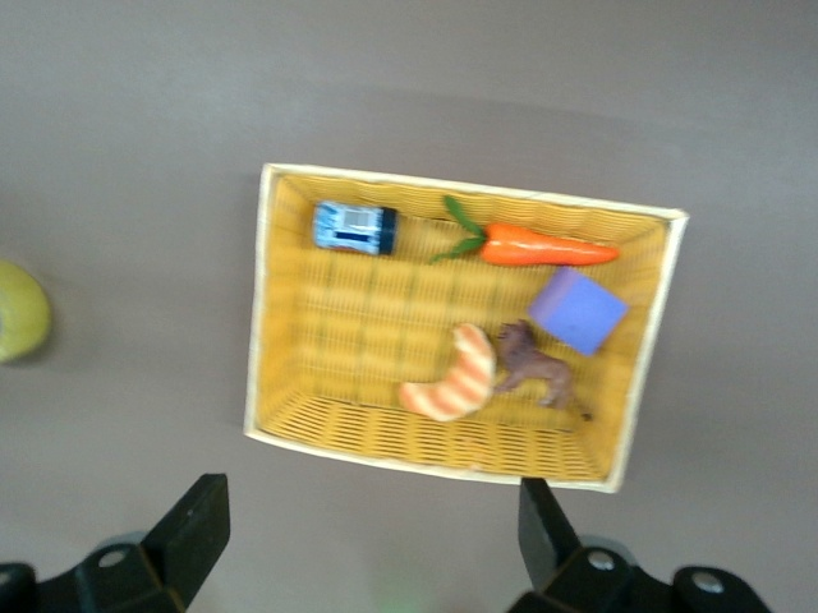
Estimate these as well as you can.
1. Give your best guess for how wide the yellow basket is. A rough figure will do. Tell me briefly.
About 386 millimeters.
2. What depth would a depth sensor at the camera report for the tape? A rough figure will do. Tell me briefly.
About 524 millimeters from the camera.
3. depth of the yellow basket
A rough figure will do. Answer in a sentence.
That's 545 millimeters.
